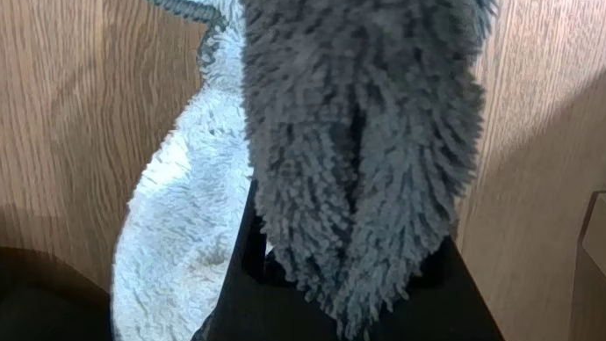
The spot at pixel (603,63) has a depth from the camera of 0.368 metres.
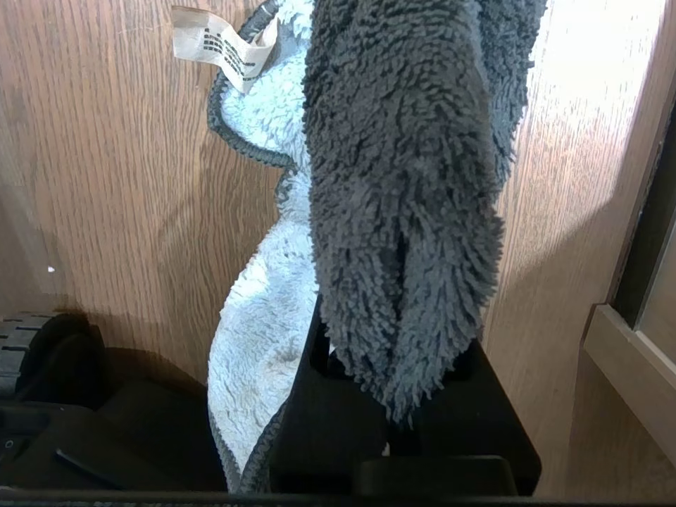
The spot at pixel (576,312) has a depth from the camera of 0.410 metres.
